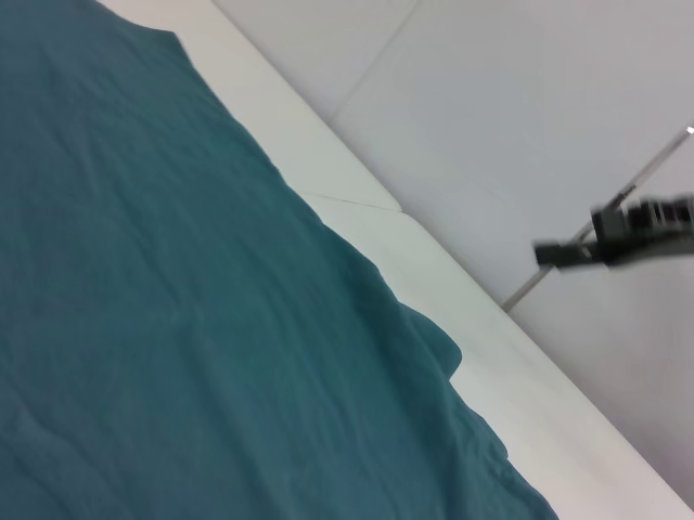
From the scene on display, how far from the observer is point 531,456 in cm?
54.0

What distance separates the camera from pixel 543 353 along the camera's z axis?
0.800m

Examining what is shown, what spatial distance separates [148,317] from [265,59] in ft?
2.325

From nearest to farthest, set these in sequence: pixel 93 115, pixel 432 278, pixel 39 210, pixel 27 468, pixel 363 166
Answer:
1. pixel 27 468
2. pixel 39 210
3. pixel 93 115
4. pixel 432 278
5. pixel 363 166

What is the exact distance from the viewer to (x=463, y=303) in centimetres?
73.8

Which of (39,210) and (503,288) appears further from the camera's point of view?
(503,288)

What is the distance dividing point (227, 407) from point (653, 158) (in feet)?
1.995

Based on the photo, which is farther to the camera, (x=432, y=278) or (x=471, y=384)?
(x=432, y=278)

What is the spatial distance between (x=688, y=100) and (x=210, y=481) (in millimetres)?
672

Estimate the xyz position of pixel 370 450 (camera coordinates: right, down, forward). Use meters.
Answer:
(0.018, 0.110, 0.390)

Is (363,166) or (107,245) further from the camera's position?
(363,166)

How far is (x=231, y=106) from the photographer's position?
71.4 centimetres

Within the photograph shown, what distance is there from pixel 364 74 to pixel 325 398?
61.5 cm

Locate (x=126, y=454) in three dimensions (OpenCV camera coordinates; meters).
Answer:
(-0.087, 0.078, 0.271)

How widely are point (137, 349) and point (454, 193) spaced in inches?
23.80

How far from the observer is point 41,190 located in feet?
1.218

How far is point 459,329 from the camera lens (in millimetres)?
662

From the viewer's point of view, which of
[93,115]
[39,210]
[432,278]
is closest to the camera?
[39,210]

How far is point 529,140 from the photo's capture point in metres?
0.808

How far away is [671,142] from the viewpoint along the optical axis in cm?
73.2

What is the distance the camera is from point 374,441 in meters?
0.398

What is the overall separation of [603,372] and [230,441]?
0.583 metres

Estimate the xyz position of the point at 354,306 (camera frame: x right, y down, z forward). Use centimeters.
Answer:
(1.1, 3.4, 52.4)
